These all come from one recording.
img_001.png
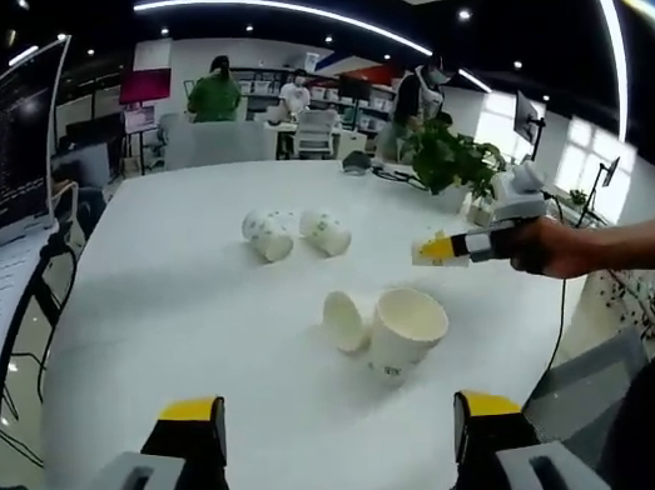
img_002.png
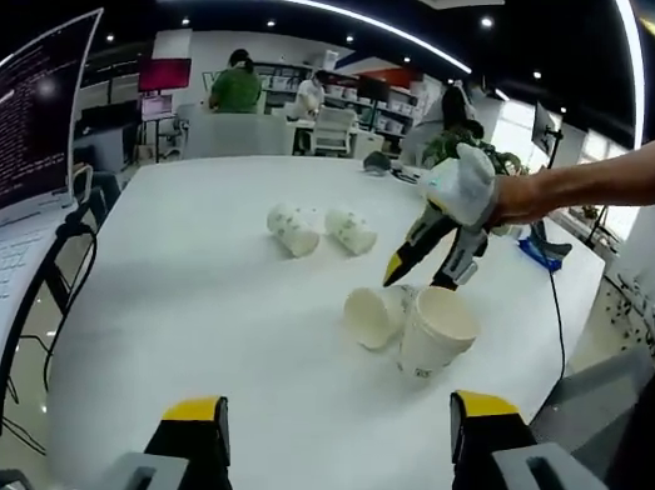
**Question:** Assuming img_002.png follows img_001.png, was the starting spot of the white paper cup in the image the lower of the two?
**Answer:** yes

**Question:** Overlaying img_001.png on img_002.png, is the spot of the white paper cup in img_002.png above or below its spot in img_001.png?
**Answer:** above

